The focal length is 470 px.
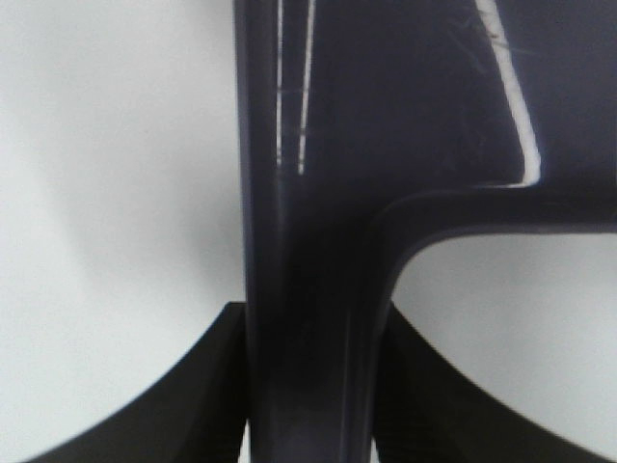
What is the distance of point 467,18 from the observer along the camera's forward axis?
0.344 feet

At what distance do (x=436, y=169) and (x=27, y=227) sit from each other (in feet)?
0.406

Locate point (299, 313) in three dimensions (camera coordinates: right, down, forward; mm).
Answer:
(-2, 27, 123)

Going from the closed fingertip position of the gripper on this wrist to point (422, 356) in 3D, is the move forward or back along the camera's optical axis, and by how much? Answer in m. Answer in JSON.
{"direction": "back", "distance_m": 0.031}

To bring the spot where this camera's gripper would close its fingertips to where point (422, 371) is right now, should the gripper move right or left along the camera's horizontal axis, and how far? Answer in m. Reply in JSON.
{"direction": "right", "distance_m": 0.021}

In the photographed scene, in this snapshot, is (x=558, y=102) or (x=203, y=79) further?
(x=203, y=79)

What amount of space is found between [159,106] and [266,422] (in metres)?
0.091

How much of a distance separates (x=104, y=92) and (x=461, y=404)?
0.119 metres

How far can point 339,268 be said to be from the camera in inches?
4.71

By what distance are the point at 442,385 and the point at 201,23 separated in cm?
10.6

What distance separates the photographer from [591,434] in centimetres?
15.9

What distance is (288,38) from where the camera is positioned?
0.105m

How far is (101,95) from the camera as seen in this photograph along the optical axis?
5.32 inches

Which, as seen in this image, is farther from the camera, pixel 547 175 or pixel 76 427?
pixel 76 427

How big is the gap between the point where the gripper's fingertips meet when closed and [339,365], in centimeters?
1.3

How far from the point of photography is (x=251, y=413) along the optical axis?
127 millimetres

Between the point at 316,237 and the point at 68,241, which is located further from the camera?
the point at 68,241

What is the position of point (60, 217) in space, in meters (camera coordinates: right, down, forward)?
(-0.076, 0.002, 0.148)

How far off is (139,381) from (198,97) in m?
0.099

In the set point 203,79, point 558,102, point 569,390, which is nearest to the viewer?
point 558,102

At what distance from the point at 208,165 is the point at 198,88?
22 millimetres

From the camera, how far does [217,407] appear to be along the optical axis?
0.265 ft

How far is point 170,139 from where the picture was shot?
0.138 m

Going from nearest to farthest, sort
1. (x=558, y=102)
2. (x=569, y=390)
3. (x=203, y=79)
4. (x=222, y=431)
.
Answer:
(x=222, y=431) → (x=558, y=102) → (x=203, y=79) → (x=569, y=390)

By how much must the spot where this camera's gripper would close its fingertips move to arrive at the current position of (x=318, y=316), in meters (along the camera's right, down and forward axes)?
(0.003, -0.004, 0.002)

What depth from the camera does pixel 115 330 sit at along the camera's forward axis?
15.9 centimetres

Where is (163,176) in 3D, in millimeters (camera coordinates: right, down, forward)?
(-43, -10, 141)
